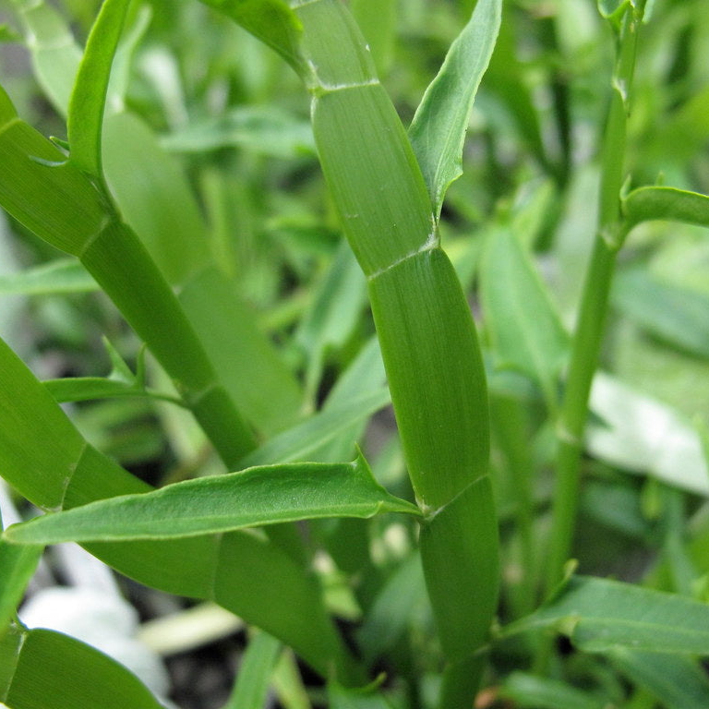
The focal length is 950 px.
### Tell me the actual length of the glossy green leaf near (x=221, y=505). Measure in inches.
2.0 inches, roughly.

### If I'm looking through this camera, how far away is the flattened green stem near (x=75, y=229)? Measure in inches.
It's about 4.8 inches away.

